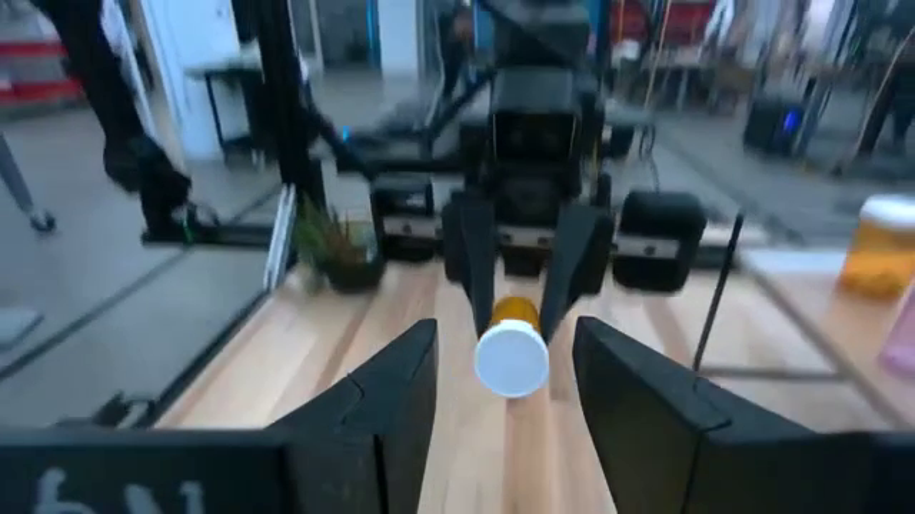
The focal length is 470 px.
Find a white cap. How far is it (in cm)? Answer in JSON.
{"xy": [512, 354], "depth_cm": 16.1}
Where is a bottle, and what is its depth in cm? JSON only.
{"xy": [878, 270], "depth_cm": 33.3}
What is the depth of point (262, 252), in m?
0.74
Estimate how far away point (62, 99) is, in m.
4.35
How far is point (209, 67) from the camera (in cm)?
363.5
